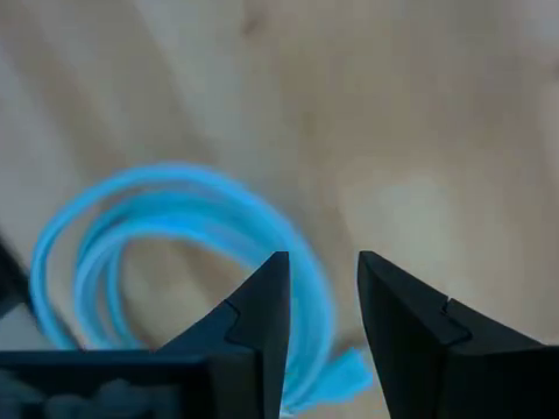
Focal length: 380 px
estimated depth of the spot at 73,178: 0.197 m
farther object (the spot at 308,99 | the spot at 220,253): The spot at 220,253
depth at the spot at 414,298: 0.076 m
camera range to the spot at 132,23: 0.164 m
the spot at 522,40 depth: 0.135 m
the spot at 131,339 depth (from camera): 0.215 m
